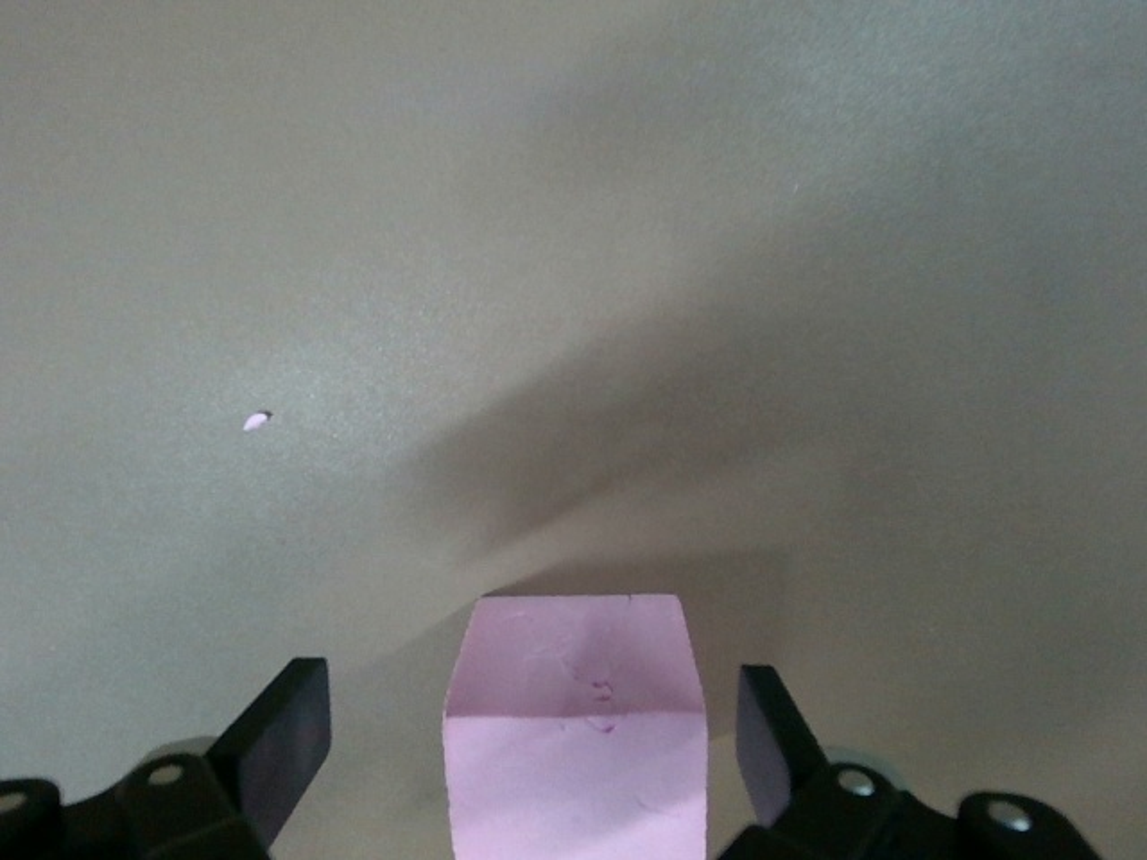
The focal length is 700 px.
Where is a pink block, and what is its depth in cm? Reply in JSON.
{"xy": [576, 739], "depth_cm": 16.6}
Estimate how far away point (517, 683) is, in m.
0.18
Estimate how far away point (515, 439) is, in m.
0.21
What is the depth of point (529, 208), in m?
0.19
